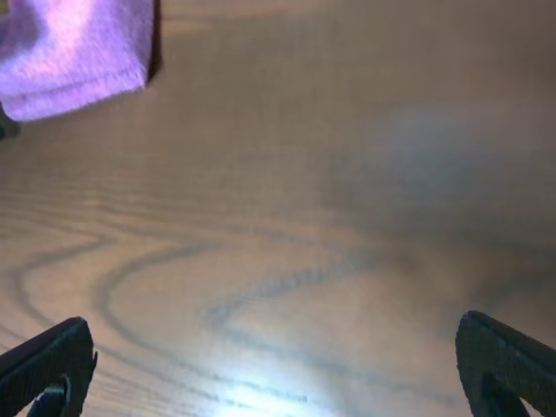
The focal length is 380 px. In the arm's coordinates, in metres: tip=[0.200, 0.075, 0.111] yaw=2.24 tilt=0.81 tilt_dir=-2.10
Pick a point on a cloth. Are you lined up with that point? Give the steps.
Cloth: at (73, 53)
Where the gripper would land if lowered vertically: (348, 336)
Gap right in the image ≈ -0.192 m
Gap up in the image ≈ 0.208 m
Image right, in the arm's axes = (cos(yaw), sin(yaw)) = (cos(2.24), sin(2.24)) = (-0.620, 0.784)
Image up, in the arm's axes = (-sin(yaw), cos(yaw)) = (-0.784, -0.620)
Move = gap right × image right + gap up × image up = -0.192 × (-0.620, 0.784) + 0.208 × (-0.784, -0.620) = (-0.044, -0.279) m
Goal = tip + move = (0.200, 0.075) + (-0.044, -0.279) = (0.156, -0.204) m
Length of the move = √((-0.044)² + (-0.279)²) = 0.282 m
Lined up (within 0.02 m)? 0.282 ≥ 0.02, so no
